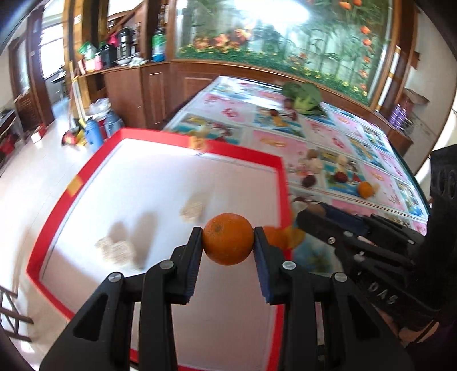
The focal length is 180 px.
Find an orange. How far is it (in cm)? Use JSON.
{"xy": [227, 237], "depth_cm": 10.0}
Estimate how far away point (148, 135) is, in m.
0.245
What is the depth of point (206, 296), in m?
0.132
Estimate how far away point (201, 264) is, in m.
0.152
